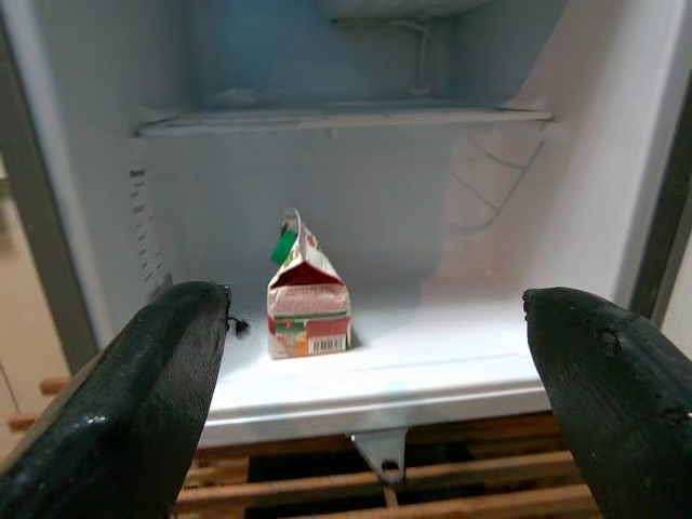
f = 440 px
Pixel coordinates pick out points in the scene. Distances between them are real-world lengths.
Give me the direct distance from the spot at (204, 257) to the spot at (595, 175). No need to be exact.
=> 0.36 m
Tell me: the spot at (471, 390) or the spot at (428, 78), which is nearer the camera?
=> the spot at (471, 390)
What distance is there between the spot at (471, 390) and the spot at (239, 355)? No need to be exact.
=> 0.19 m
